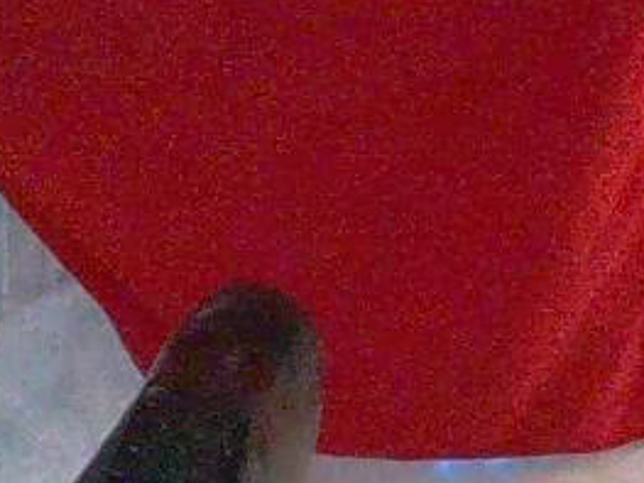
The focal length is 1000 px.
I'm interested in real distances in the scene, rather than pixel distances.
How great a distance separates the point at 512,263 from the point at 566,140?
7.1cm

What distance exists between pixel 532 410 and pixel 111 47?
29.6cm

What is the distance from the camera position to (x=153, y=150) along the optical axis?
1.237 ft

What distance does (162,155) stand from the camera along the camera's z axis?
378 mm

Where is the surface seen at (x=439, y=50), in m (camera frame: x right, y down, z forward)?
(0.037, -0.061, 0.313)

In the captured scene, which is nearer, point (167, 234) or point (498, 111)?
point (498, 111)

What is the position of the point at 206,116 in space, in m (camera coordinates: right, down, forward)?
(-0.041, -0.045, 0.358)

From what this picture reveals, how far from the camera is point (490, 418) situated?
50.9 centimetres

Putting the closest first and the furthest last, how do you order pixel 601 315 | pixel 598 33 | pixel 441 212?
pixel 598 33
pixel 441 212
pixel 601 315

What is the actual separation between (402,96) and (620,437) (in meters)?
0.329

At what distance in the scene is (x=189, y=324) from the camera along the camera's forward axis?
0.087m

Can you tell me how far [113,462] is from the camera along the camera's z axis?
0.068 m

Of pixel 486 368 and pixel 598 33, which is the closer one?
pixel 598 33

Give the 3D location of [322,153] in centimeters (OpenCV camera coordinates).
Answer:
(0.0, -3.2, 36.0)

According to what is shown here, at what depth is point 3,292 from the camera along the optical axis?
2.347ft

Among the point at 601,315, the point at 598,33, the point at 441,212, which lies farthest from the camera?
the point at 601,315

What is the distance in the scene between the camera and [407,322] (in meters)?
0.434

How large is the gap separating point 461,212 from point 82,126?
145mm

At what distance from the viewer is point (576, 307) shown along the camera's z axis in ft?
1.359

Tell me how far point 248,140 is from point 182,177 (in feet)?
0.123

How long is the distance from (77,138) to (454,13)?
158 mm

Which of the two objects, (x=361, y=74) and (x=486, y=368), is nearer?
(x=361, y=74)

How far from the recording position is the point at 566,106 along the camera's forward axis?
1.048 feet
